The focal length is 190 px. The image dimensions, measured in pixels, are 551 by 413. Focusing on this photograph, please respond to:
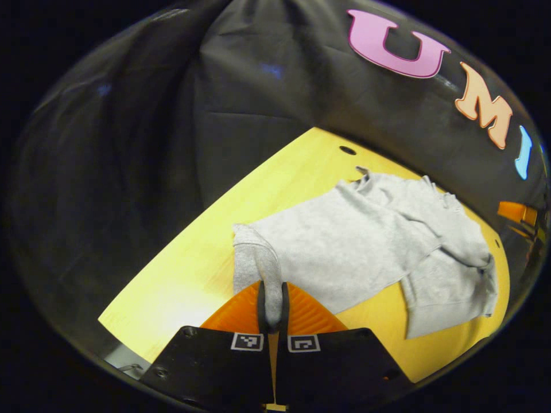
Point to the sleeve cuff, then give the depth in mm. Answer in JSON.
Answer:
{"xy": [269, 287], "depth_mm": 127}

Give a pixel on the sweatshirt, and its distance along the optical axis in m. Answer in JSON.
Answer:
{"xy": [352, 241], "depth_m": 0.204}

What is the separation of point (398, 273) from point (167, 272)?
0.261 metres

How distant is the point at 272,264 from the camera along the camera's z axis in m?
0.156

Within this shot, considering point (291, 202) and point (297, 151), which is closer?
point (291, 202)

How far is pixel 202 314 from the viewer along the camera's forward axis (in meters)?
0.122

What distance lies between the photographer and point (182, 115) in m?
0.401

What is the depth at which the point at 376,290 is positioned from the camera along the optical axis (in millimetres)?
160

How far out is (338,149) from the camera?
1.473 feet

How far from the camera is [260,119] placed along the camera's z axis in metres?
0.513

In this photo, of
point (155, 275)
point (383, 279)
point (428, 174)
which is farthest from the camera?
point (428, 174)

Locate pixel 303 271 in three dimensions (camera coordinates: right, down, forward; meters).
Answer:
(0.027, 0.071, 0.165)

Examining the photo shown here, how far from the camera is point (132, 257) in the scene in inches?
14.63

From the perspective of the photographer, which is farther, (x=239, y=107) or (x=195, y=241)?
(x=239, y=107)

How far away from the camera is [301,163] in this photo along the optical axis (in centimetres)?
35.4

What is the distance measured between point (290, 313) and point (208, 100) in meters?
0.593

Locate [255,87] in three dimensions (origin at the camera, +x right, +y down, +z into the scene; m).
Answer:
(-0.059, -0.403, 0.437)

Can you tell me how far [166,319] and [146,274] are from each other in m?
0.055

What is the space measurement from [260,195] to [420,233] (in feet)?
0.804
